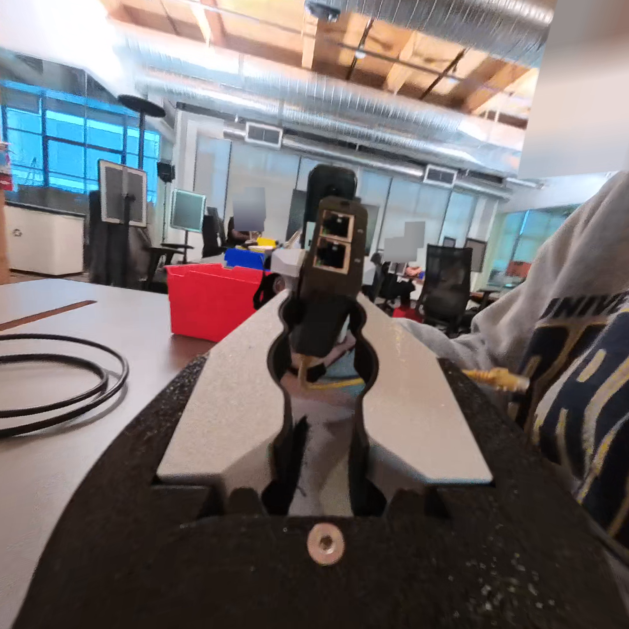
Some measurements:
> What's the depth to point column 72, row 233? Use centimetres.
395.5 centimeters
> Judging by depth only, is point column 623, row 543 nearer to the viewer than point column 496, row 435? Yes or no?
no
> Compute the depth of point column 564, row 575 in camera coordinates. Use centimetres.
4.7 centimeters
